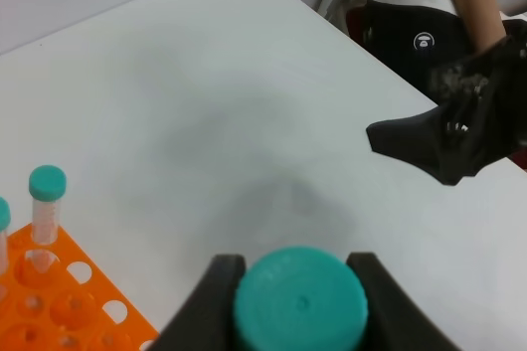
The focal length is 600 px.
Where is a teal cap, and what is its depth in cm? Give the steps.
Pixel: (299, 310)
Edges: (234, 315), (367, 315)
Size in the image = 367 - 234 = 133 px
Real size: about 2.1 cm
Distance = focal length * real size / size in the image = 600 * 2.1 / 133 = 9.5 cm
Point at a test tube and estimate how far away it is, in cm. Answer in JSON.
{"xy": [48, 180], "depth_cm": 33.7}
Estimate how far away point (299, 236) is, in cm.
49.3
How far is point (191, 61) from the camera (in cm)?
57.7
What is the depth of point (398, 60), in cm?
93.3
